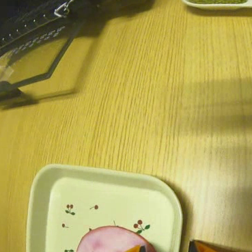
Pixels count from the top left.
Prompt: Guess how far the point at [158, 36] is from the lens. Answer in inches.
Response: ~9.0 in

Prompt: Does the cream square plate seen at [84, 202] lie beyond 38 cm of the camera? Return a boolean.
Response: false

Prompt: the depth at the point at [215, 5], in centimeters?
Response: ~19.3 cm

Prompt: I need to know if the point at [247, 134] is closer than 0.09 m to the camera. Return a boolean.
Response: false

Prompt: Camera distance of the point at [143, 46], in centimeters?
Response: ~23.1 cm

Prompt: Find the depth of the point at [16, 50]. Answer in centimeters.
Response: ~32.2 cm

